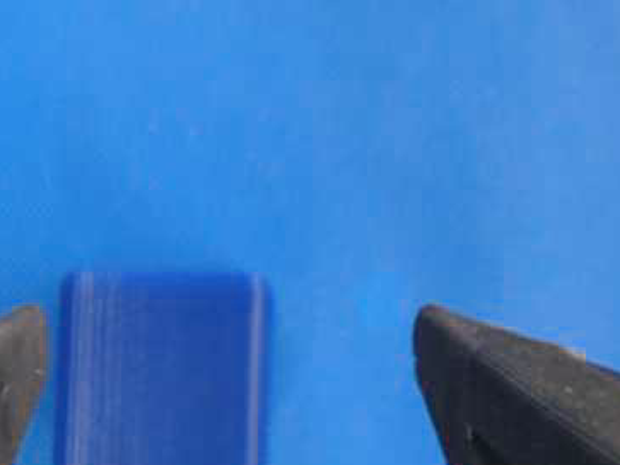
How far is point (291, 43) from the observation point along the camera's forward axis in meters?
0.24

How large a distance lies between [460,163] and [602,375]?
0.12 m

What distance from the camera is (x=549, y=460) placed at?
11.2 centimetres

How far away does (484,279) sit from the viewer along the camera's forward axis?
24.4 cm

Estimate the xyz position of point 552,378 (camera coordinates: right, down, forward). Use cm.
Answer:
(2.7, 1.6, 12.4)

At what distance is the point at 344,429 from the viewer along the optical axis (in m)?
0.24

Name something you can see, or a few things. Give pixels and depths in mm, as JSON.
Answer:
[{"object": "blue block", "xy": [164, 385], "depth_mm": 198}]

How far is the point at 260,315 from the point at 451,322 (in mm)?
60

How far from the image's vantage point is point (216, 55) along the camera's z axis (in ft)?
0.79

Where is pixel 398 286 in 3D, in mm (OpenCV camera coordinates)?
(19, 12, 242)

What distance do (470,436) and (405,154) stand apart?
110 mm

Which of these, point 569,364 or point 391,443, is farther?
point 391,443

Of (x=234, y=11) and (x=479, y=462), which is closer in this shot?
(x=479, y=462)

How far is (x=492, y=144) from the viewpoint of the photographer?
0.25 metres

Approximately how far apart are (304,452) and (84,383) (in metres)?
0.06

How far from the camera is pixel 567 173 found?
0.812 ft

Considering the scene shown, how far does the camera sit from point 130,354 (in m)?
0.20
